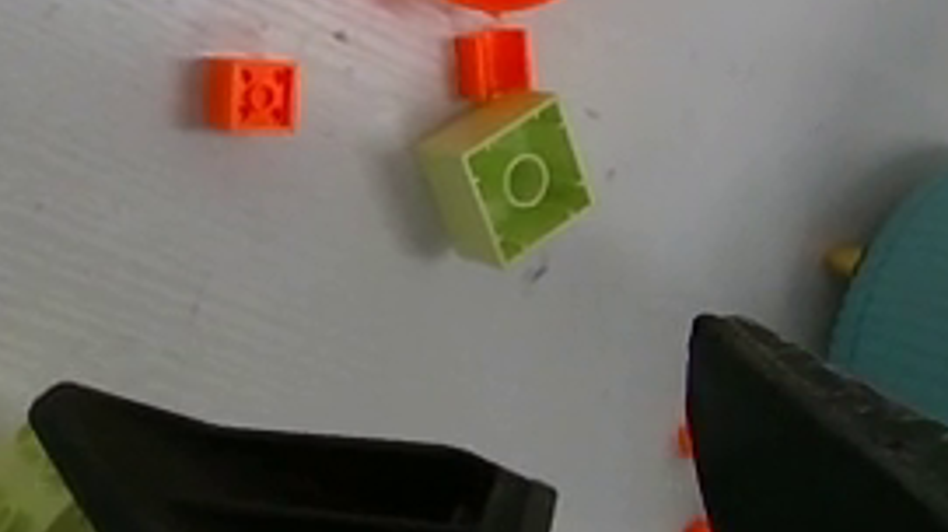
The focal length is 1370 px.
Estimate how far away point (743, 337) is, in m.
0.13
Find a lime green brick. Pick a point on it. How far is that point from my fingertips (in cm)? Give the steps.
Where the fingertips would meet: pixel (270, 347), depth ≈ 14.9 cm
Lime green brick: pixel (505, 169), depth ≈ 32.5 cm
Forward = object depth - fingertip depth = 32.5 - 14.9 = 17.6 cm
Right of the fingertips ≈ 4.9 cm
Down from the fingertips ≈ -2.3 cm
Distance = √(forward² + right² + down²) = √(17.6² + 4.9² + (-2.3)²) = 18.4 cm
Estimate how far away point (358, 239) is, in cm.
33.3
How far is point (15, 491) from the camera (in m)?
0.27
